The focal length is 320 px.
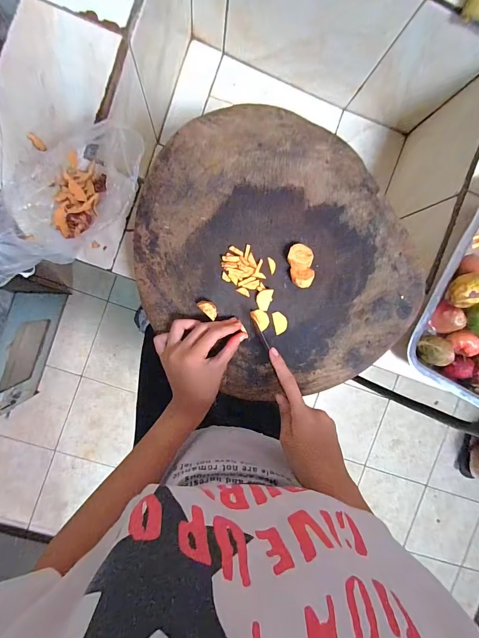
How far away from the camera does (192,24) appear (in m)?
0.67

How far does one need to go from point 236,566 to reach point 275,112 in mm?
469

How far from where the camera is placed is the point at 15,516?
3.866ft

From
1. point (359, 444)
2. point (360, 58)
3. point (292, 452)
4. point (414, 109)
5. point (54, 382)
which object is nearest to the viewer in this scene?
point (292, 452)

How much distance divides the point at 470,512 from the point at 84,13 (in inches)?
82.81

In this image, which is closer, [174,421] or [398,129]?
[174,421]

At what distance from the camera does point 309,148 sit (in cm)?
41.2

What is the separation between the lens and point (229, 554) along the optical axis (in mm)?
214

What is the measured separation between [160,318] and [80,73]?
1.127ft

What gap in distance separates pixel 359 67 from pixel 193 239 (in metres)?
0.55

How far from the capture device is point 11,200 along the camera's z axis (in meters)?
0.41

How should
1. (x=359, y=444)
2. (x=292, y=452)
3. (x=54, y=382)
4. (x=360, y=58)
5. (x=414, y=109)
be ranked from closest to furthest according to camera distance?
(x=292, y=452)
(x=360, y=58)
(x=414, y=109)
(x=54, y=382)
(x=359, y=444)

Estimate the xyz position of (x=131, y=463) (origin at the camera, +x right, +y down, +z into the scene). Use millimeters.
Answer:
(-118, 158, 350)

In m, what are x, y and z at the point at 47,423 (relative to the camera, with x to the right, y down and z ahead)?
(-0.726, 0.396, 1.215)

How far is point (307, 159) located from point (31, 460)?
138.7 centimetres

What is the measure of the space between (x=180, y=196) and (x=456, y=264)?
39.1 cm

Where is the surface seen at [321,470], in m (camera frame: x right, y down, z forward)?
(0.082, 0.153, 0.324)

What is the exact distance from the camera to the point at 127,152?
0.39 m

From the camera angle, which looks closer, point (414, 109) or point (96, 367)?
point (414, 109)

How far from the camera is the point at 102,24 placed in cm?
42.2

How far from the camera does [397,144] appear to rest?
0.77m

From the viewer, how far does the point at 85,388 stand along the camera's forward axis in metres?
1.23

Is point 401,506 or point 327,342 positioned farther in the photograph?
point 401,506
